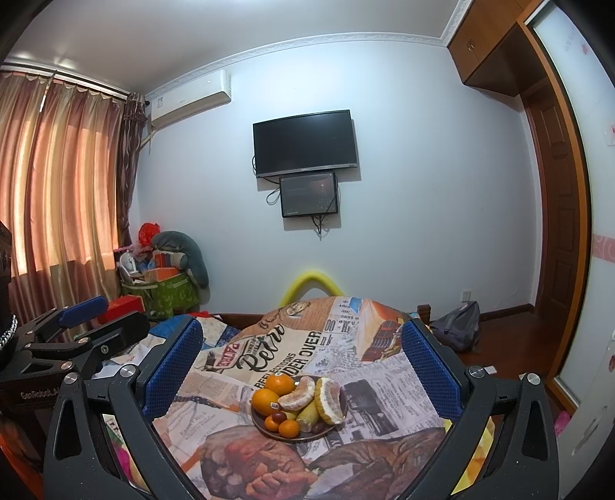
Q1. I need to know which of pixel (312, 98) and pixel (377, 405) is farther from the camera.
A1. pixel (312, 98)

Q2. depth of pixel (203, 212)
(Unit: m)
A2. 1.9 meters

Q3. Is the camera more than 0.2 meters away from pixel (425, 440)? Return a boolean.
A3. true

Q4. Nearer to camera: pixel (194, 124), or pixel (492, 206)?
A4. pixel (492, 206)

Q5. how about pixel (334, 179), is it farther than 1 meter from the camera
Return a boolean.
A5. true

